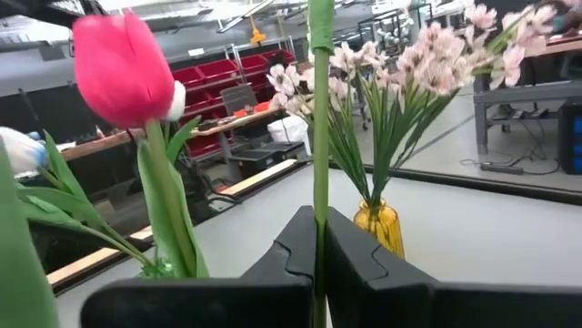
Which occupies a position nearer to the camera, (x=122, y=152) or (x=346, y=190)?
(x=346, y=190)

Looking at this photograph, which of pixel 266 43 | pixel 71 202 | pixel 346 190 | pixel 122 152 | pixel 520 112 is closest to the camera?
pixel 71 202

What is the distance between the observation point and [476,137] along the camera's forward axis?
2.863m

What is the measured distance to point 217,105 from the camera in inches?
168.08

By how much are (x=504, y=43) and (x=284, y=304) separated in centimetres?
31.7

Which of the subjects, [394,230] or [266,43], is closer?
[394,230]

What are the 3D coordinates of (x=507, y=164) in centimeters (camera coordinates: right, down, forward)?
(176.9, -1.3, 240.4)

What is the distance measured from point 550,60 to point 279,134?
233.0cm

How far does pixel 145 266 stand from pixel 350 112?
1.160ft

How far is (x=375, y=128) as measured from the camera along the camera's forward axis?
367mm

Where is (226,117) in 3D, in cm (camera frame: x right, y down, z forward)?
(-86.4, -64.0, 387.3)

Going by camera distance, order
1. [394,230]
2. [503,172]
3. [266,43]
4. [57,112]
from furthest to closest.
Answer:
[266,43] → [57,112] → [503,172] → [394,230]

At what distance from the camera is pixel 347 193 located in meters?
0.653

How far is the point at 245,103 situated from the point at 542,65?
2.986 metres

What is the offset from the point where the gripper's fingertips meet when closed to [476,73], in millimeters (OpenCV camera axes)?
(151, -100, 149)

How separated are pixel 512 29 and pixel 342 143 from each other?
0.201 metres

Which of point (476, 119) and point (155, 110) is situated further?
point (476, 119)

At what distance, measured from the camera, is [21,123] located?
3.500 meters

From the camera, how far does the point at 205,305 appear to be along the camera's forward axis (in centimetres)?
3.5

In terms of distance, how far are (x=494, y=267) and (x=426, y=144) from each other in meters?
3.191

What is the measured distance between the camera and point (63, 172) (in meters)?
0.292

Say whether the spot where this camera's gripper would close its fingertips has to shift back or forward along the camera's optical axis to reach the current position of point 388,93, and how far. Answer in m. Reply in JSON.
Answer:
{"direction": "forward", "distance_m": 0.203}

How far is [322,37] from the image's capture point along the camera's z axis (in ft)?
0.301

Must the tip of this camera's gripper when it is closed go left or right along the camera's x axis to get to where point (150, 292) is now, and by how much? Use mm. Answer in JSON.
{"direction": "left", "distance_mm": 27}

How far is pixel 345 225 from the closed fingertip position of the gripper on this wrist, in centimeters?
2.3

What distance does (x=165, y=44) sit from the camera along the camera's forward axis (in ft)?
14.251

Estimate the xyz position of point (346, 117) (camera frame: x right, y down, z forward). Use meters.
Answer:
(0.067, -0.059, 0.365)
